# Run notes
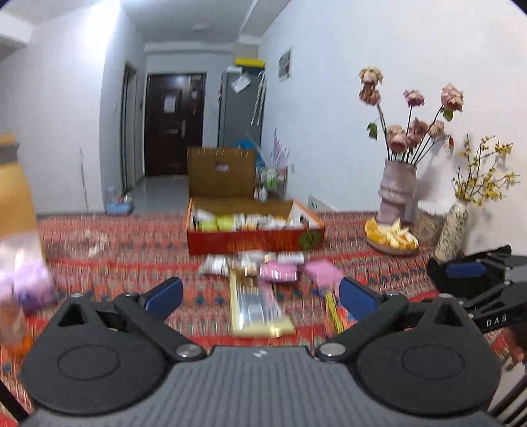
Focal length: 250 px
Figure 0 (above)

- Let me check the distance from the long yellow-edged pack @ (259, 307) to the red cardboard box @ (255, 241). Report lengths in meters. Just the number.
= 0.19
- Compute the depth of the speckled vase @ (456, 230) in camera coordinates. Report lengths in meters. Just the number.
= 0.52
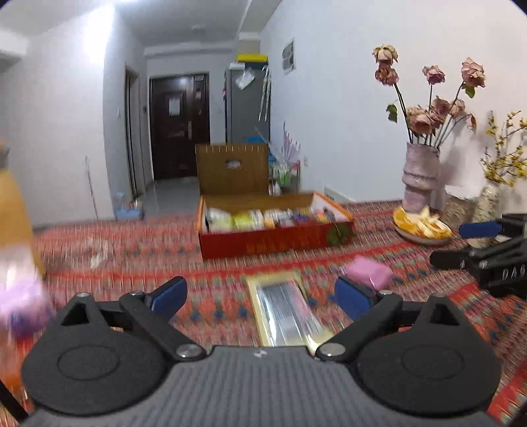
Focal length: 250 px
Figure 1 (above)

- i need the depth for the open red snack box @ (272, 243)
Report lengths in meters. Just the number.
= 0.48
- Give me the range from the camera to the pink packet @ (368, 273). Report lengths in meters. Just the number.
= 0.39
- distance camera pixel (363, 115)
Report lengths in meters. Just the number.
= 1.15
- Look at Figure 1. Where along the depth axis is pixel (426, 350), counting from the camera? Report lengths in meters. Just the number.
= 0.05
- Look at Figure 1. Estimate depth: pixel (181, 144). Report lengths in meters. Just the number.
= 4.38
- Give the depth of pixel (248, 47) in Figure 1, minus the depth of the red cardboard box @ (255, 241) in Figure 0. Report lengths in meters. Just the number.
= 2.52
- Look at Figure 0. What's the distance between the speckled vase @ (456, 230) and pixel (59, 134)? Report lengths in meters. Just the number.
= 3.35
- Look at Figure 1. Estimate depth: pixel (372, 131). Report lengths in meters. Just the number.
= 1.11
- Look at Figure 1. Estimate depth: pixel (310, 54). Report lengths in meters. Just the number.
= 1.59
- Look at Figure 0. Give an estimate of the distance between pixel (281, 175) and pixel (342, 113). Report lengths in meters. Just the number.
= 1.00
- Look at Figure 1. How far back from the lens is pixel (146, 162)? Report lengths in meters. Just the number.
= 4.05
